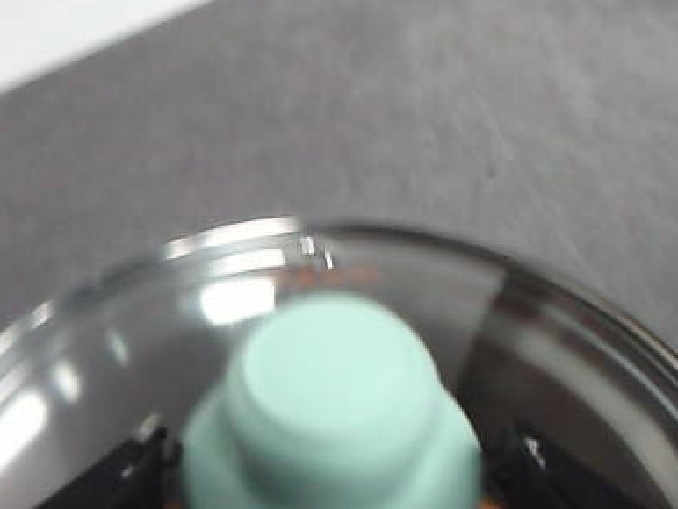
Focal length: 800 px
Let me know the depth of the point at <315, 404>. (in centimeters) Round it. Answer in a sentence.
In this image, the depth of the point at <315, 404> is roughly 11 cm.
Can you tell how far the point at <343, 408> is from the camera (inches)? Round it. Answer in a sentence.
The camera is separated from the point at <343, 408> by 4 in.
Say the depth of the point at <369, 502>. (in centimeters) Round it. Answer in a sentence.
The point at <369, 502> appears at a camera distance of 11 cm.
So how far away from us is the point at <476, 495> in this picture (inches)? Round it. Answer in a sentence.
Measured from the camera, the point at <476, 495> is 5 in away.
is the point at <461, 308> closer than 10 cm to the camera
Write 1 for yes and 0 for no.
0
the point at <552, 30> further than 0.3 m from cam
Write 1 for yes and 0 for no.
1
